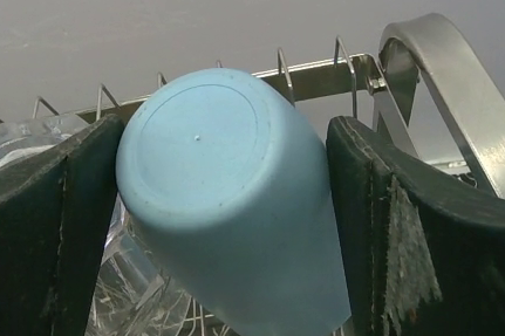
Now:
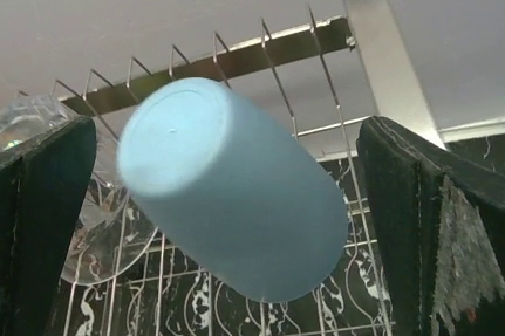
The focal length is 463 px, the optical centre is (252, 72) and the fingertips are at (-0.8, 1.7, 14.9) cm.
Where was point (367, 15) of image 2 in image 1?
[442, 58]
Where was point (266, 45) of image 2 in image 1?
[281, 78]
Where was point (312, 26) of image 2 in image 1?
[334, 62]
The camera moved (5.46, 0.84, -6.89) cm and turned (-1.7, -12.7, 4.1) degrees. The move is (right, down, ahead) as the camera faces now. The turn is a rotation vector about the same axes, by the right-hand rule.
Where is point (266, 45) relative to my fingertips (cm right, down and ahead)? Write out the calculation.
Same point in image 1: (281, 78)
Lens distortion: small
With the camera's turn undone = (281, 78) rotated by (1.7, 12.7, -4.1) degrees = (387, 58)
Disparity in x = 387 - 266 = 121 px
Pixels from centre = 387 - 252 = 135 px
Depth = (focal length · move right - pixels from centre · move ahead) / disparity = (463 · 5.46 - 135 · (-6.89)) / 121 = (2527.98 - (-930.15)) / 121 = 3458.13 / 121 = 28.6 cm
Right of the camera = (x - centre x) · depth / focal length = (266 - 252) · 28.6 / 463 = 0.9 cm
Down from the camera = (y - centre y) · depth / focal length = (45 - 72) · 28.6 / 463 = -1.7 cm
From the fingertips = (right, down, depth) - fingertips = (0.9, -1.7, 28.6) - (-0.8, 1.7, 14.9) = (1.7, -3.4, 13.7) cm
Between the fingers? no
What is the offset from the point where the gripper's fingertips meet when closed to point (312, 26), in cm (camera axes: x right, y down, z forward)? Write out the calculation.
Same point in image 1: (334, 62)
Lens distortion: small
With the camera's turn undone = (334, 62) rotated by (1.7, 12.7, -4.1) degrees = (445, 37)
Disparity in x = 445 - 312 = 133 px
Pixels from centre = 445 - 252 = 193 px
Depth = (focal length · move right - pixels from centre · move ahead) / disparity = (463 · 5.46 - 193 · (-6.89)) / 133 = (2527.98 - (-1329.77)) / 133 = 3857.75 / 133 = 29.0 cm
Right of the camera = (x - centre x) · depth / focal length = (312 - 252) · 29.0 / 463 = 3.8 cm
Down from the camera = (y - centre y) · depth / focal length = (26 - 72) · 29.0 / 463 = -2.9 cm
From the fingertips = (right, down, depth) - fingertips = (3.8, -2.9, 29.0) - (-0.8, 1.7, 14.9) = (4.6, -4.6, 14.1) cm
Between the fingers? no
